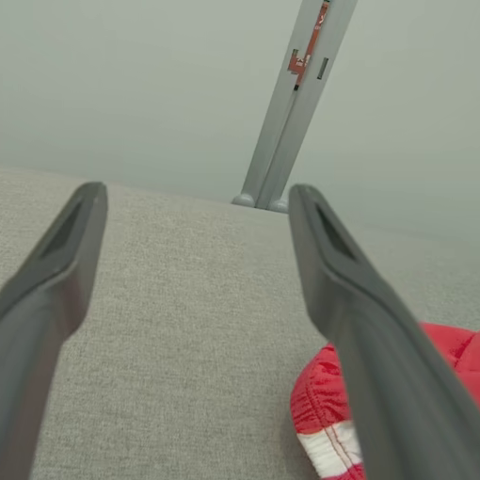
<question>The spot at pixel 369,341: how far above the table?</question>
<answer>approx. 17.8 centimetres</answer>
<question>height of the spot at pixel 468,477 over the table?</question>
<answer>approx. 17.9 centimetres</answer>
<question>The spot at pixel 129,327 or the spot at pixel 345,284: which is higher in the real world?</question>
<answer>the spot at pixel 345,284</answer>
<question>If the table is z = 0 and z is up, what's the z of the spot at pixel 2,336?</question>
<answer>approx. 17.0 centimetres</answer>
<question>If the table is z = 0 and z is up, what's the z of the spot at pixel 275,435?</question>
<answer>approx. 0.0 centimetres</answer>
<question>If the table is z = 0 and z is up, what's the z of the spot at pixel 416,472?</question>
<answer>approx. 17.6 centimetres</answer>
